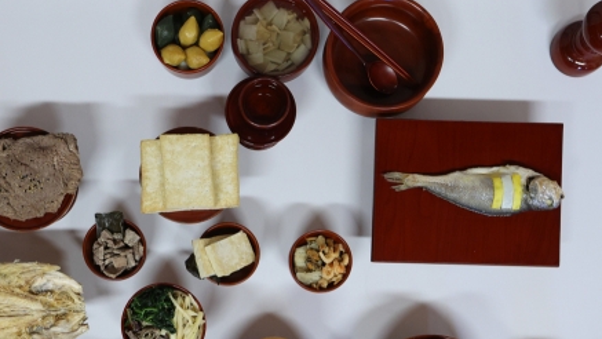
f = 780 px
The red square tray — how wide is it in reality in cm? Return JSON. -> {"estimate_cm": 25.1}
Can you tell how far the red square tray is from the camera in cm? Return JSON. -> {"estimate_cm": 101.8}
